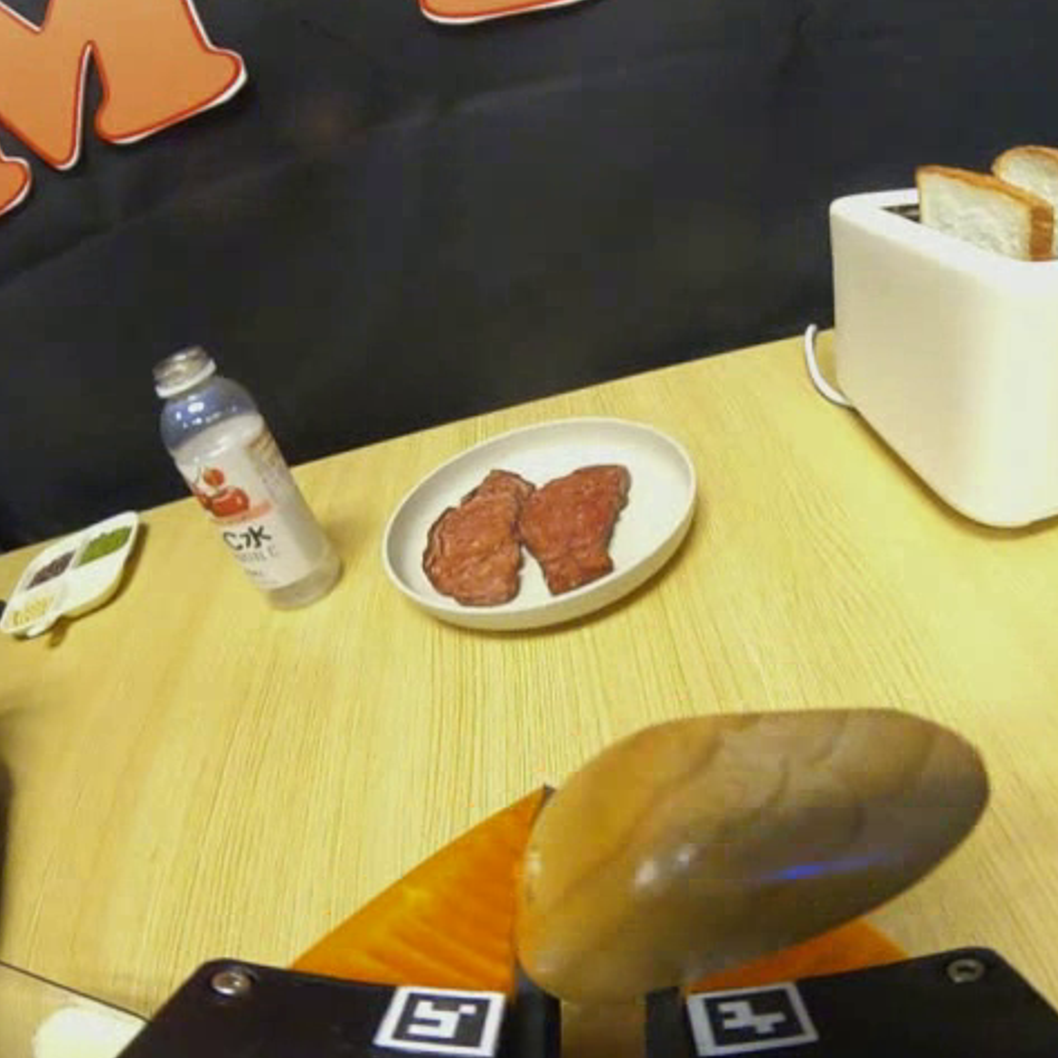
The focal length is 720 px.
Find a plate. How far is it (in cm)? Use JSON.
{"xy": [575, 441], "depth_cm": 50.2}
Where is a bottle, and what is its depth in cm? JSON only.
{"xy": [229, 459], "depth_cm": 38.6}
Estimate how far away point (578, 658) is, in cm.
34.3
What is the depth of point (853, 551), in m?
0.358
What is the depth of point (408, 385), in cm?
63.2
